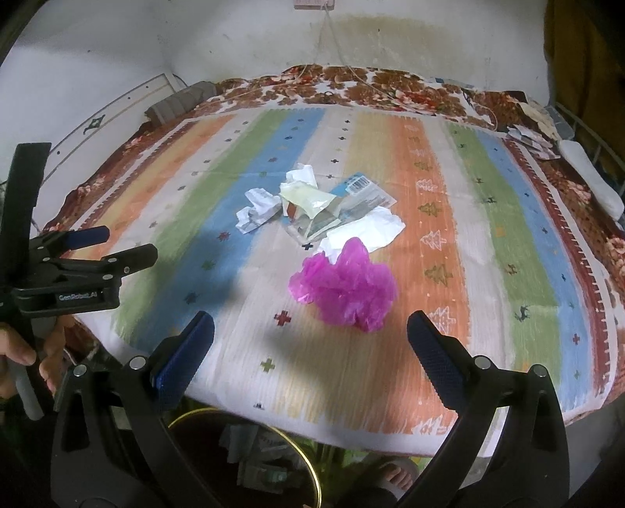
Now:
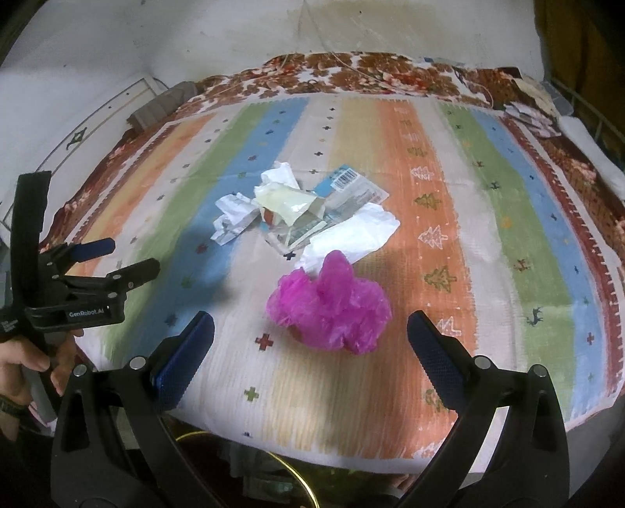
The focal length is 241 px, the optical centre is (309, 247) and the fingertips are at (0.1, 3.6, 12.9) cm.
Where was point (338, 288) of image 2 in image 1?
[355, 267]
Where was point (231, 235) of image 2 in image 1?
[253, 225]
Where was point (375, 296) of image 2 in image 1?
[386, 276]
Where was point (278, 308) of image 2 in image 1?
[300, 286]
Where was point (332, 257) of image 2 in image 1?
[351, 243]
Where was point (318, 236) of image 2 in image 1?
[334, 231]
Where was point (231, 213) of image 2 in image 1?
[258, 204]
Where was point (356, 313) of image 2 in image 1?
[368, 290]
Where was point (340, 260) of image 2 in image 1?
[358, 244]
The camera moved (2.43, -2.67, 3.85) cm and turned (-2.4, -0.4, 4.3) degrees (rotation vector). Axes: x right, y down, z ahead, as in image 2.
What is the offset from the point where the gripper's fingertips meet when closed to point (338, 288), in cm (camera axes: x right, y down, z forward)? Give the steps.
Same point in image 1: (355, 267)
Lens distortion: small
Corrected for the turn = (355, 267) rotated by (2.4, 0.4, -4.3) degrees = (358, 253)
Parallax in y = 253 - 288 = -35 px
Pixels from centre = 253 - 247 = 6 px
Depth = (focal length · move down - pixels from centre · move ahead) / parallax = (241 · (-2.67) - 6 · 3.85) / (-35) = (-643.47 - 23.1) / (-35) = -666.57 / (-35) = 19.0 cm
Right of the camera = (x - centre x) · depth / focal length = (338 - 309) · 19.0 / 241 = 2.3 cm
Down from the camera = (y - centre y) · depth / focal length = (288 - 247) · 19.0 / 241 = 3.2 cm
From the fingertips = (right, down, depth) - fingertips = (2.3, 3.2, 19.0) - (0.1, 3.6, 12.9) = (2.2, -0.4, 6.1) cm
Between the fingers? no
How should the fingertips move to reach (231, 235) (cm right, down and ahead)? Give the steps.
Same point in image 1: (253, 225)
Lens distortion: too large to triangulate
Depth by eye ≈ 33.4 cm
Right of the camera ≈ -11.4 cm
Down from the camera ≈ -1.8 cm
From the fingertips = (right, down, depth) - fingertips = (-11.4, -1.8, 33.4) - (0.1, 3.6, 12.9) = (-11.5, -5.4, 20.5) cm
Between the fingers? no
